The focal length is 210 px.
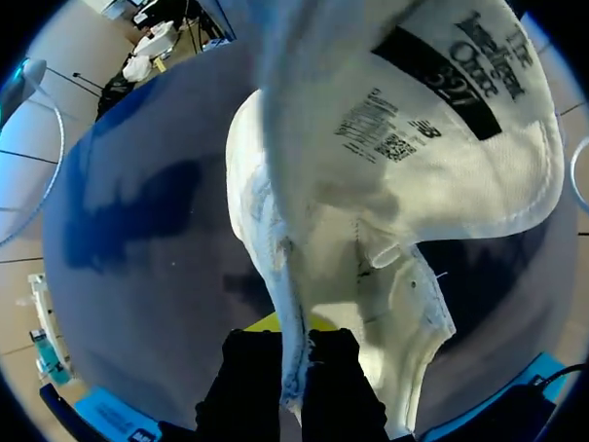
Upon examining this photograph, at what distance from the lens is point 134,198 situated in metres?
0.207

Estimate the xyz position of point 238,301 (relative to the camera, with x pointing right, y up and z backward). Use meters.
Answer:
(-0.055, -0.077, -0.183)

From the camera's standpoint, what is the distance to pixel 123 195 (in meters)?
0.211

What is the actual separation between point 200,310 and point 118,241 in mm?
162

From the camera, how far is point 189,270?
0.191 metres

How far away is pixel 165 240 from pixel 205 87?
19.6 centimetres

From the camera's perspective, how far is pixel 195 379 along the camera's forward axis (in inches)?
7.28

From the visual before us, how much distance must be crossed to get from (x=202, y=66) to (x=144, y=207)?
209 mm

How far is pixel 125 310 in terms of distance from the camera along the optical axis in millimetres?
203

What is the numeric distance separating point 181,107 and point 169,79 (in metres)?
0.085

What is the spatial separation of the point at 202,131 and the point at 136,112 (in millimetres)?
165

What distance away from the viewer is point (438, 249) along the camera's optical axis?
16.4 centimetres

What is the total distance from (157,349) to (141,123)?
32.4 cm

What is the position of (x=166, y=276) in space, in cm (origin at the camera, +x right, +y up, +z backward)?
(-14.4, -6.2, -19.5)

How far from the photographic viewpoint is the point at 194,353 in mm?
186

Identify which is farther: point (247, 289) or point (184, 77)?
point (184, 77)

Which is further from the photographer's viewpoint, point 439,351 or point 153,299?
point 153,299

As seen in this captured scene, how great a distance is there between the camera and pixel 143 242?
201 millimetres

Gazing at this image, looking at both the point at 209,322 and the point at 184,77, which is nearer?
the point at 209,322

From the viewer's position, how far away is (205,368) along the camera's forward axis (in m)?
0.184

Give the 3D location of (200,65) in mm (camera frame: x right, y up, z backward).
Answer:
(-133, 225, -209)
